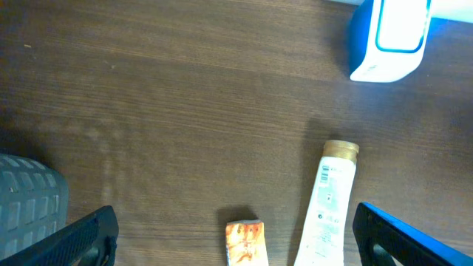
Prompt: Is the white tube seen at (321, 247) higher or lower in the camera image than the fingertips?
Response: In the camera image, the white tube seen at (321, 247) appears lower than the fingertips.

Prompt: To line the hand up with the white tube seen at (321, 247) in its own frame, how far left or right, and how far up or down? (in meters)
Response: It's 0.119 meters right and 0.222 meters down.

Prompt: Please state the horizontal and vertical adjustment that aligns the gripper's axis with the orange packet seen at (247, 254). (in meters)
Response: Shift 0.014 meters right and 0.220 meters down.

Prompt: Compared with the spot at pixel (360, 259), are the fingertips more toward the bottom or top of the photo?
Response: The fingertips are nearer the top of the photo than the spot at pixel (360, 259).

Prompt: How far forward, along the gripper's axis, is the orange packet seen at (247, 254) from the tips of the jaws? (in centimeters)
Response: Approx. 15.0 centimeters.

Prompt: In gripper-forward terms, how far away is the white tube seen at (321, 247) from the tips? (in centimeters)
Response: That'd be 16.2 centimeters.

